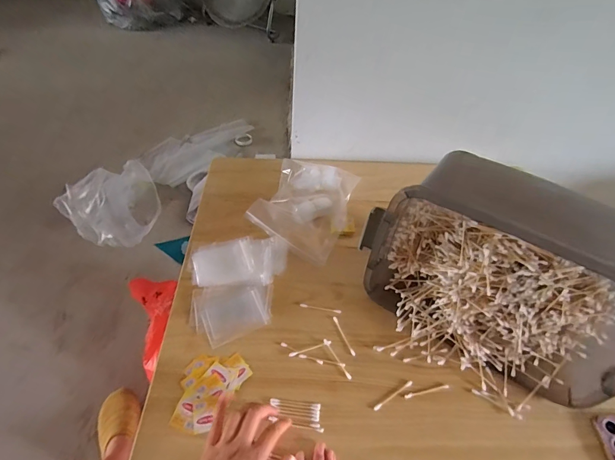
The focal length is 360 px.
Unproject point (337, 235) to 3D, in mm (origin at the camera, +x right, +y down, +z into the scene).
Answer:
(61, 10, 717)

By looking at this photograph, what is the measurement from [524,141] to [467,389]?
3.289 feet

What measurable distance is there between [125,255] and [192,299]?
31.21 inches

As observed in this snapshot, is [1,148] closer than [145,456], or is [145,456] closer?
[145,456]

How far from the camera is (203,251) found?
0.655 metres

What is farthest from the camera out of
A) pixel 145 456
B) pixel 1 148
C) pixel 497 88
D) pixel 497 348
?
pixel 1 148

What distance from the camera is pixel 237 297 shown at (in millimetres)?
615

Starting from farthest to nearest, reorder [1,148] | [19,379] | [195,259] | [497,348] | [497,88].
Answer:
[1,148], [497,88], [19,379], [195,259], [497,348]

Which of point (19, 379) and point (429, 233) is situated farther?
point (19, 379)

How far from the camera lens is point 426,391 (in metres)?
0.533

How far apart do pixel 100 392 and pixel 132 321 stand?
8.33 inches

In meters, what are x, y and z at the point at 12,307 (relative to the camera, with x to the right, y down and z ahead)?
(-0.940, 0.249, 1.134)

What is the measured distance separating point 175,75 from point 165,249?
1.266 m

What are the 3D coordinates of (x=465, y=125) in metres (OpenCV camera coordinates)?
(0.561, -0.369, 1.260)

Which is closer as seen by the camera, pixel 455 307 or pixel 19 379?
pixel 455 307

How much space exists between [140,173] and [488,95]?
1270 mm

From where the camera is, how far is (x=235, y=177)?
2.616ft

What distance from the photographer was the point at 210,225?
72.6 cm

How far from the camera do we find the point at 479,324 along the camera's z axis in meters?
0.575

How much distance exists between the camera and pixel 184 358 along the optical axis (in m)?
0.551

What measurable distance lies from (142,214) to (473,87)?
1274 mm

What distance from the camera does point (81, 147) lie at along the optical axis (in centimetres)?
171.5

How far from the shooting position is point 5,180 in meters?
1.546
